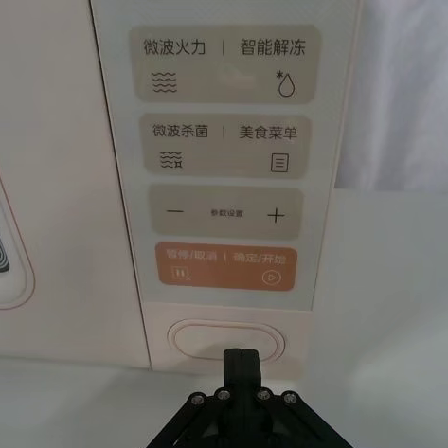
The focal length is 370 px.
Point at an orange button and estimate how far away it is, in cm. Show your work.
Pixel: (224, 266)
Opposite edges: (156, 263), (296, 270)
Apparent size = √((296 - 156)² + (270 - 263)²) = 140 px
Real size ≈ 5.9 cm
Distance = focal length × real size / apparent size = 370 × 5.9 / 140 = 15.6 cm
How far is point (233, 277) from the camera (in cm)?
16.1
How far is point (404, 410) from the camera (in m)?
0.20
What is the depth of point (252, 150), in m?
0.13
